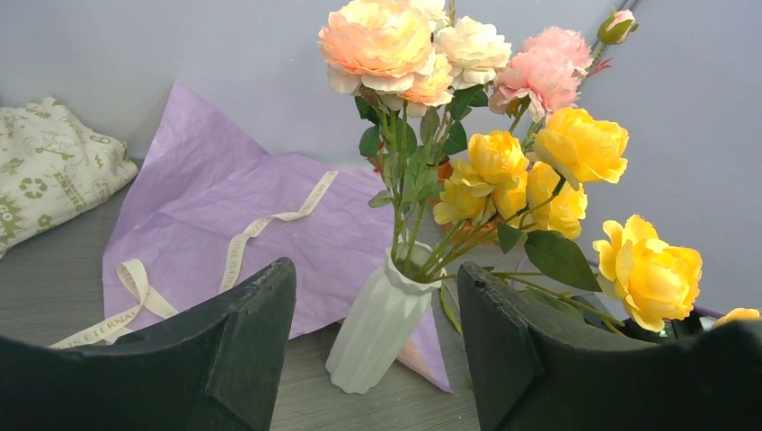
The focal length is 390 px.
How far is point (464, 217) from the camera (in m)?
0.303
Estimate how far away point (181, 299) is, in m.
0.534
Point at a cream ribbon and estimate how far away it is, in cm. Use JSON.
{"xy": [96, 336], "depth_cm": 47.3}
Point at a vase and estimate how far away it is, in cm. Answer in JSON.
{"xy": [393, 301], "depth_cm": 41.7}
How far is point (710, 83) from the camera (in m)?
0.734
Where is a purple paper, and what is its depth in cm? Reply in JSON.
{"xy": [213, 184], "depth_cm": 73.2}
